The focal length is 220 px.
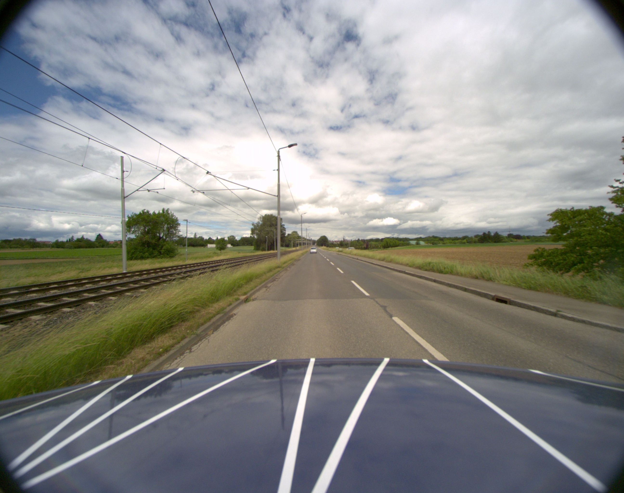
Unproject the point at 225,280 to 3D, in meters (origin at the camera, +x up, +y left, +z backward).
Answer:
(-0.95, 2.63, -6.59)

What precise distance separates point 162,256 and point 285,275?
3051cm

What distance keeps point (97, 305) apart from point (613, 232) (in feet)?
60.0

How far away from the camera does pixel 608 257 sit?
8.05 metres

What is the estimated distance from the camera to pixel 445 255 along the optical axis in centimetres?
4856

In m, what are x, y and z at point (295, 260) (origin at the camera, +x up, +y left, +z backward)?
(-1.36, 2.04, -25.53)

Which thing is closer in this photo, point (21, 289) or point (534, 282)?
point (534, 282)

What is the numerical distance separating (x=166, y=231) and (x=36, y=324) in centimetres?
3433

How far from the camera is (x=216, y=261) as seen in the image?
1031 inches

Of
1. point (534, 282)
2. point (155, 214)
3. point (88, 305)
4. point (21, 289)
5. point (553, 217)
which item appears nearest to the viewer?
point (88, 305)

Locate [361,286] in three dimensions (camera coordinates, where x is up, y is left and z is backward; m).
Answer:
(-1.57, -2.03, -9.22)

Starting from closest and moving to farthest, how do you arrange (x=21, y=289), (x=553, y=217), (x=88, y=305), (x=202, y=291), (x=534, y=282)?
(x=202, y=291) < (x=88, y=305) < (x=534, y=282) < (x=553, y=217) < (x=21, y=289)

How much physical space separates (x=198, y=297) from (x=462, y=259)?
41.8 meters

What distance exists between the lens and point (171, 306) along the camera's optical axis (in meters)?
3.94

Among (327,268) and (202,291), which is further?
(327,268)

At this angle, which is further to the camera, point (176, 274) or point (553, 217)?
point (176, 274)

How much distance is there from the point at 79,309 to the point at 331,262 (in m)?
18.2

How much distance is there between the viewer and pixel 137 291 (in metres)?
8.67

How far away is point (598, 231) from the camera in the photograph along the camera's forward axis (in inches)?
334

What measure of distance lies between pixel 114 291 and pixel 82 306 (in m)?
2.92

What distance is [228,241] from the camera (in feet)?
194

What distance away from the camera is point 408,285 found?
374 inches

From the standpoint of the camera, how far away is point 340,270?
49.8 ft
